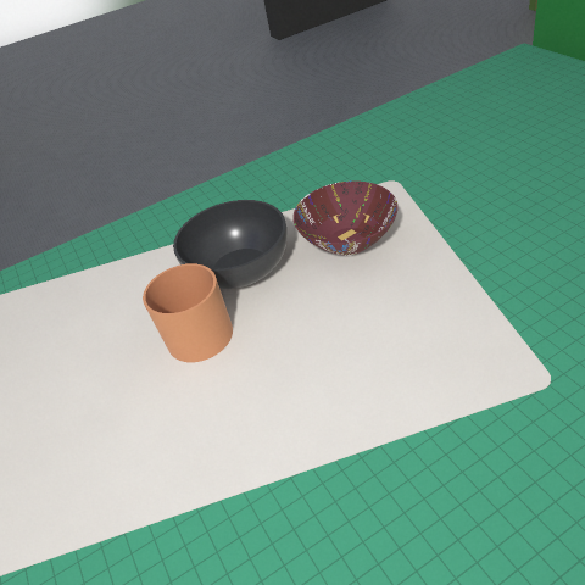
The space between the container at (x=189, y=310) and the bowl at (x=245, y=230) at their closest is 0.6 centimetres.
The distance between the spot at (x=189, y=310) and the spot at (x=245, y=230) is 13.7 centimetres.
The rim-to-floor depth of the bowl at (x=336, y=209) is 3.1 centimetres.
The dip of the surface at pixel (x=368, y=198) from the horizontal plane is 56°.
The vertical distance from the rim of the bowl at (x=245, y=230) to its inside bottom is 3.5 centimetres.
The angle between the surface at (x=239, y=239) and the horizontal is 41°.
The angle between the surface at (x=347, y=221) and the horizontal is 43°.
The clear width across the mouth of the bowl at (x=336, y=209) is 8.2 centimetres.
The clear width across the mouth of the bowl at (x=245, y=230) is 8.6 centimetres.
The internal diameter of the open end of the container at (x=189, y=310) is 4.8 centimetres.
